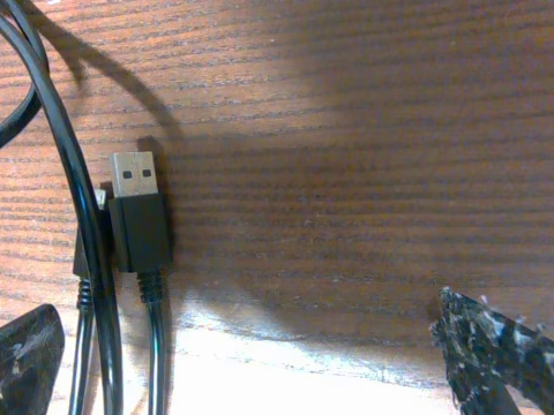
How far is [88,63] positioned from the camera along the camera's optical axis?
0.11 meters

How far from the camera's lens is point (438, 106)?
10.3 cm

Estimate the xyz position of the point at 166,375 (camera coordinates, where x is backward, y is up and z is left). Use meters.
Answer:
(-0.114, -0.053, 0.035)

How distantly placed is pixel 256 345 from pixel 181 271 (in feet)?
0.10

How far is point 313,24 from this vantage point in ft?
0.34

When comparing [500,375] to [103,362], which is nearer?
[500,375]

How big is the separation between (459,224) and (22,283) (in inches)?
5.37

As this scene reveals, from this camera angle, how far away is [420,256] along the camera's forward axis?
10.5 cm

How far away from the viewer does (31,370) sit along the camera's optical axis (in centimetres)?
7.3

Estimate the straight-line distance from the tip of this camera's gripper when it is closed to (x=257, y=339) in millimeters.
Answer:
17

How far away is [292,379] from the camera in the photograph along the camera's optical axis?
110 mm

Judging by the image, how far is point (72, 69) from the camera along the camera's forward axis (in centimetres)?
11.3

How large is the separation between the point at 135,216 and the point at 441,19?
0.10m

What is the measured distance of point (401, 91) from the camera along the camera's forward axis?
0.10 metres

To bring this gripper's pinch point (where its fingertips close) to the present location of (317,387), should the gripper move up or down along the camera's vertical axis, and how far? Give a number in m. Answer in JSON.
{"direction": "down", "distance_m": 0.018}

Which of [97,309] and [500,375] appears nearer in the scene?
[500,375]

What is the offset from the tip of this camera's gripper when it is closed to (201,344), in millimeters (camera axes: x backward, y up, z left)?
(-18, -7, 14)

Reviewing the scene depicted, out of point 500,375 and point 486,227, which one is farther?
point 486,227

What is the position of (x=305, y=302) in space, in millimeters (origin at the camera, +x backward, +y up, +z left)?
(-109, -27, -8)

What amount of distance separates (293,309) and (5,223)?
10.0 cm

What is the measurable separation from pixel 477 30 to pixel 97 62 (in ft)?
0.35

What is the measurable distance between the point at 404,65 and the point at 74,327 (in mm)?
128

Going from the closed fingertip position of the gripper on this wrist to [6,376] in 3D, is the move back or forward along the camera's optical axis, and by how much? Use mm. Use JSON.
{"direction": "back", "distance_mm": 29}

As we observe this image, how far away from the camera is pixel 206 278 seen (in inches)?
4.39

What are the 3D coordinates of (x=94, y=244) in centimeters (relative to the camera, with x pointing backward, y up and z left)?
(-9.7, -1.0, 4.9)
